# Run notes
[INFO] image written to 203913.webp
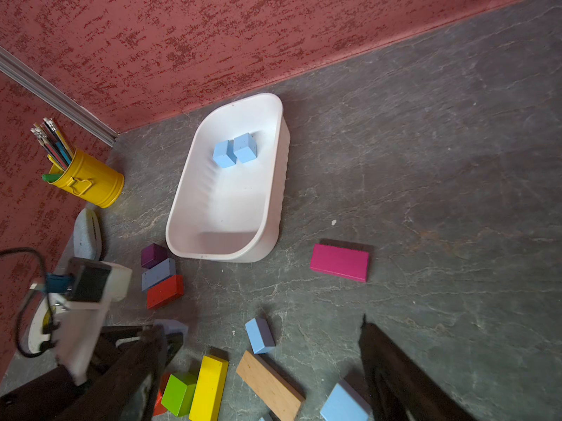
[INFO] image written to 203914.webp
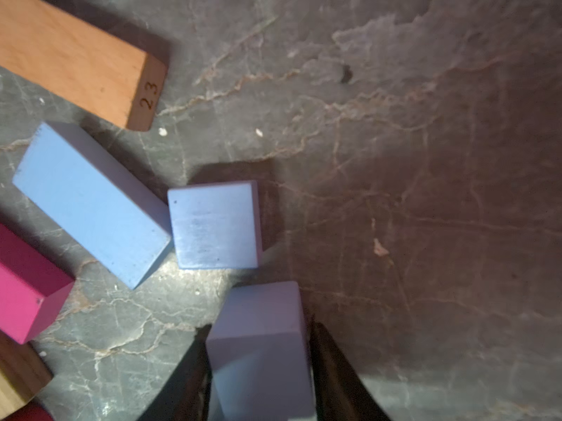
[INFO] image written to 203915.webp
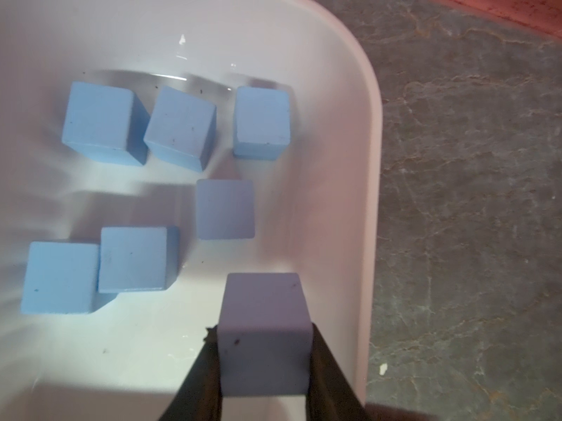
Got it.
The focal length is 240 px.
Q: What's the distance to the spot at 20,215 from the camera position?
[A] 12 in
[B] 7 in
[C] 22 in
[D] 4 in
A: D
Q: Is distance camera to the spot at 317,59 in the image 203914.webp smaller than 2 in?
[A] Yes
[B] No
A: B
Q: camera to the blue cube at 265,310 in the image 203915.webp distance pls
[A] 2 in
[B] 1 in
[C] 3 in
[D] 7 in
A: C
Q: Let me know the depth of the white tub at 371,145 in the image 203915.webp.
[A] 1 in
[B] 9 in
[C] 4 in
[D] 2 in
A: C
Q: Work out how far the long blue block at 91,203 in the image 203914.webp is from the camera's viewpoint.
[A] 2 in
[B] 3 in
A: B
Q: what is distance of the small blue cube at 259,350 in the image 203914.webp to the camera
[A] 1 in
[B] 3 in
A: B
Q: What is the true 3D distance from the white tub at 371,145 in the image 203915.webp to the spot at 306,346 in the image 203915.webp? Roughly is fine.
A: 3 in
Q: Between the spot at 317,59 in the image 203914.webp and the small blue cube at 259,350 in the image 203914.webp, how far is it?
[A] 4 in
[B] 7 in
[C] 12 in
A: A
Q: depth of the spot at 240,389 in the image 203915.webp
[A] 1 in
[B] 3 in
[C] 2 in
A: B
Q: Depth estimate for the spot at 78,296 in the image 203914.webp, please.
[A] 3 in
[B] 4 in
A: B
